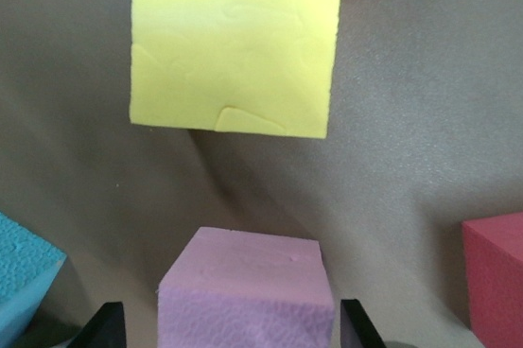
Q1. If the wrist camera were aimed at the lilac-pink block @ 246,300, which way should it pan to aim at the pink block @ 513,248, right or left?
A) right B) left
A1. A

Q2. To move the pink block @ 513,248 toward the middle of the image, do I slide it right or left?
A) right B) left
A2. B

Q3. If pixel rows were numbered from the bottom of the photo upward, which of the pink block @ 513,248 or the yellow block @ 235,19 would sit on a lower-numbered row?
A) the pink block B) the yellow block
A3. A

